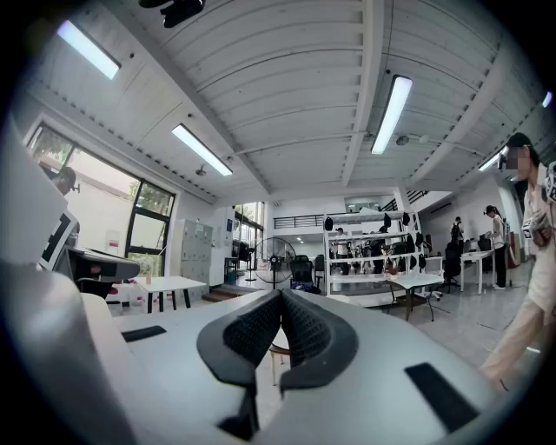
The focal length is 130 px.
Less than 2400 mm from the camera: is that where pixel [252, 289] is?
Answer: no
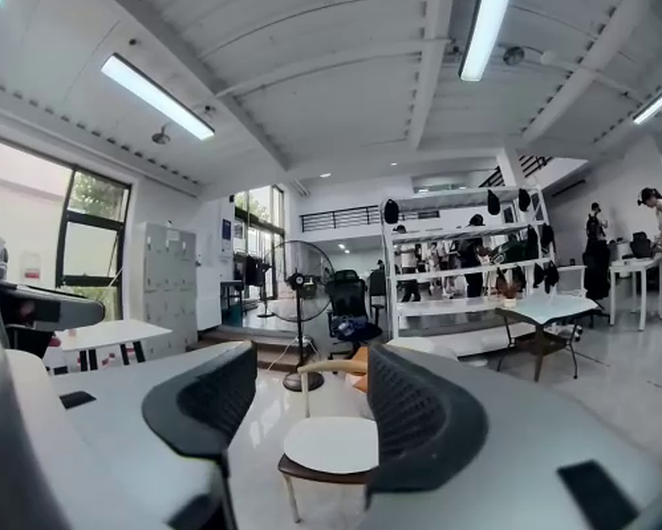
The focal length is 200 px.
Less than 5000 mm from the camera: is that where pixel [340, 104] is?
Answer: yes
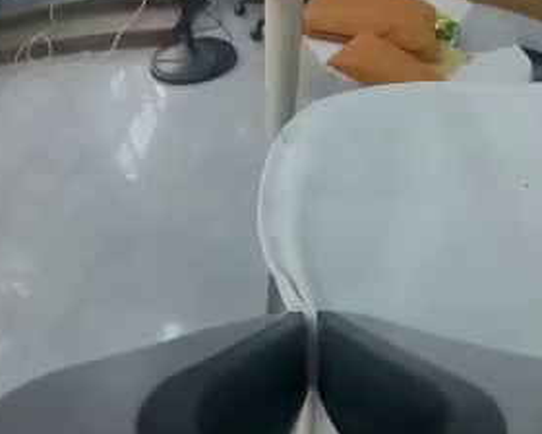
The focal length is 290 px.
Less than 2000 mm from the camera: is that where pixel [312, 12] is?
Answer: yes
